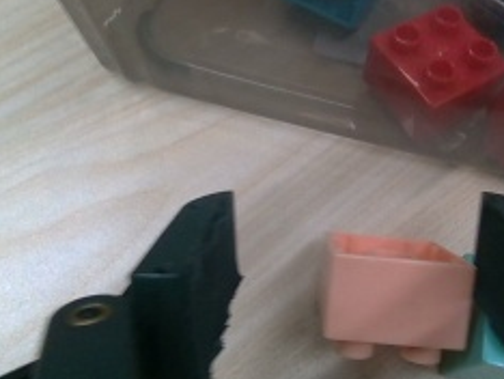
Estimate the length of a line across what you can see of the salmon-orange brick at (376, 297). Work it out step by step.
True size ≈ 2.8 cm
Edges: (323, 293), (471, 306)
Size in pixels = √((471 − 323)² + (306 − 293)²) = 149 px
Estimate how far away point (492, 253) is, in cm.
8.9
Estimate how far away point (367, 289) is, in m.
0.093
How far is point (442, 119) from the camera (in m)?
0.134
